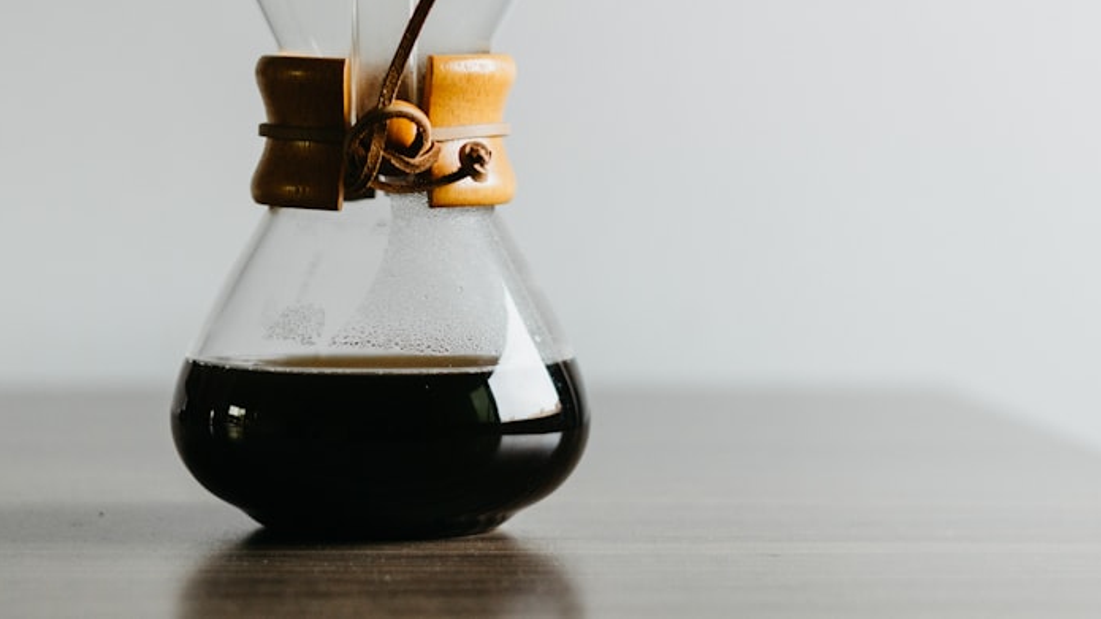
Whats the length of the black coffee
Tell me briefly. It measures roughly 5.1 inches.
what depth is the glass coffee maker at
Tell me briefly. The depth is 35.9 inches.
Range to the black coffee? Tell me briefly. Its depth is about 34.5 inches.
